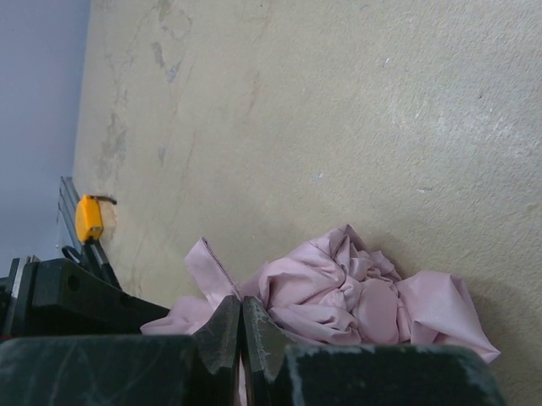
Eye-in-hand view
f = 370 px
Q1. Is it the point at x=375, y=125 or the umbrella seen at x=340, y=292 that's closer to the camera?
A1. Pretty sure it's the umbrella seen at x=340, y=292.

